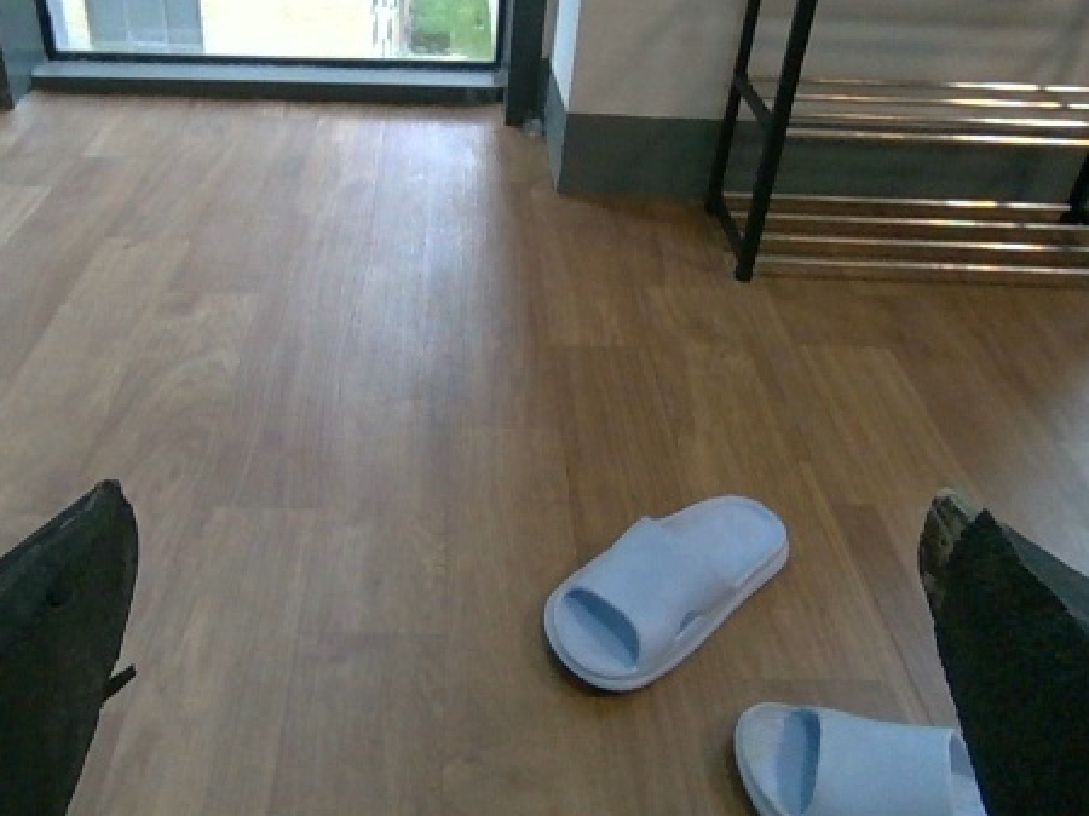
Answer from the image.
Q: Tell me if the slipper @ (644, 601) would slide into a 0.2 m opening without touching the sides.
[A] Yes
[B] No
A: A
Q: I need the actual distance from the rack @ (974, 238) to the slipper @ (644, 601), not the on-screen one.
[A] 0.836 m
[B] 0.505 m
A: A
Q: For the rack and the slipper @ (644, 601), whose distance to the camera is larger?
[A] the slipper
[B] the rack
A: B
